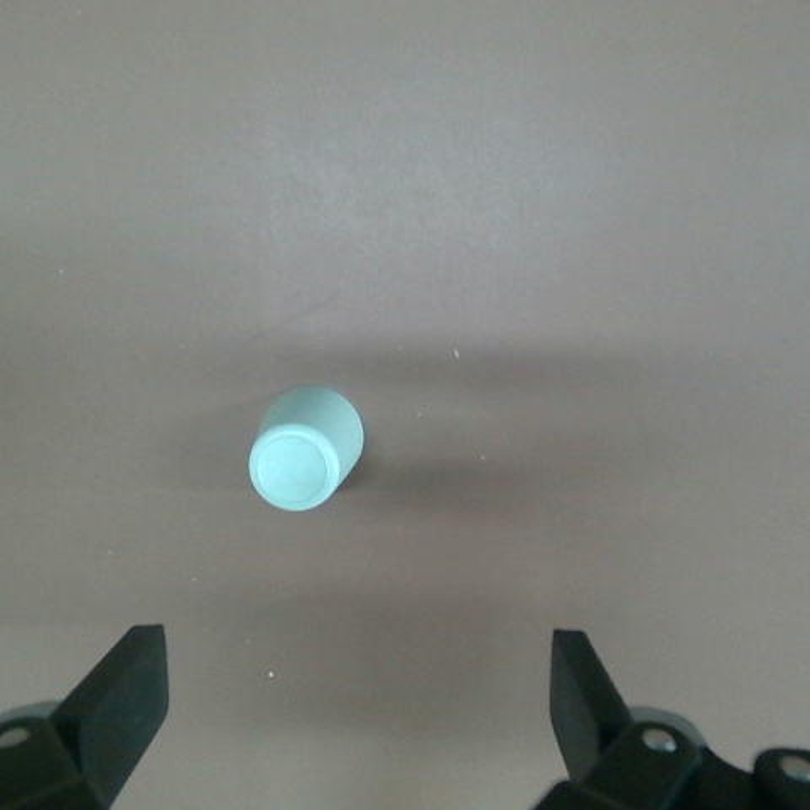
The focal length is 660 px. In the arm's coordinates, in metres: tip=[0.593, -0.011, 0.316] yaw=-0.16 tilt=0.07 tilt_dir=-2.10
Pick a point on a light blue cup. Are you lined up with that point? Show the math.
Light blue cup: at (309, 442)
Where the gripper would land: (401, 409)
Offset right in the image ≈ -0.053 m
Offset up in the image ≈ -0.004 m
Image right, in the arm's axes = (cos(yaw), sin(yaw)) = (cos(-0.16), sin(-0.16)) = (0.987, -0.159)
Image up, in the arm's axes = (-sin(yaw), cos(yaw)) = (0.159, 0.987)
Move = offset right × image right + offset up × image up = -0.053 × (0.987, -0.159) + (-0.004) × (0.159, 0.987) = (-0.053, 0.004) m
New position = tip + move = (0.593, -0.011) + (-0.053, 0.004) = (0.540, -0.007) m
Length of the move = √((-0.053)² + 0.004²) = 0.053 m
Lined up (within 0.02 m)? 0.053 ≥ 0.02, so no
